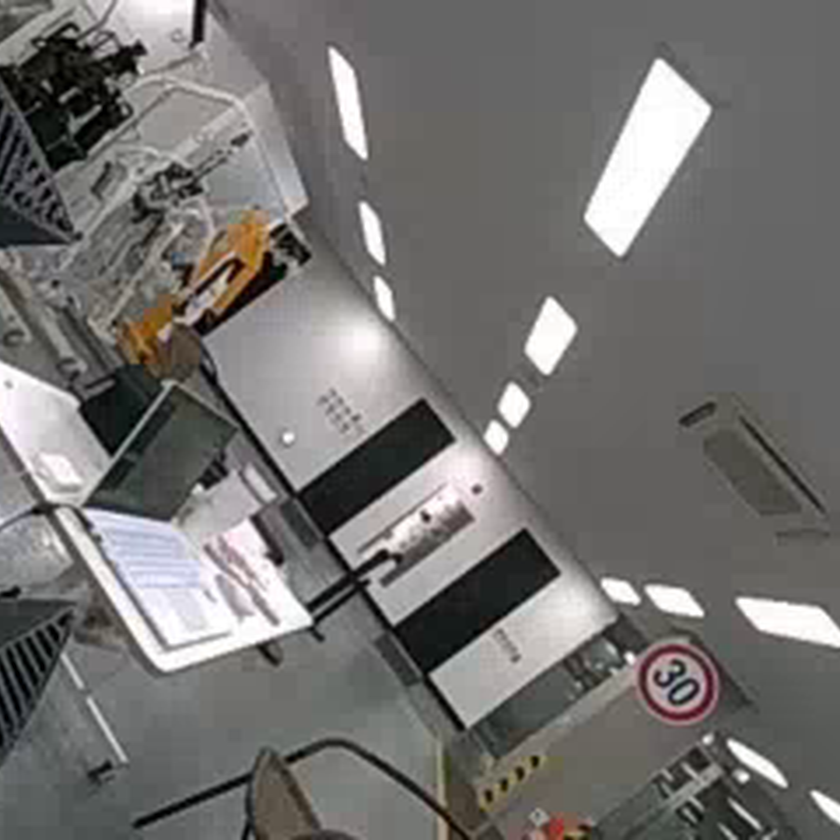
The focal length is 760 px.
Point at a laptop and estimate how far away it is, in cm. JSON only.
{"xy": [180, 439], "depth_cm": 124.8}
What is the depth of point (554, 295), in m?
4.82
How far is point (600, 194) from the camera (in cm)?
340.3
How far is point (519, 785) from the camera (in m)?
7.24
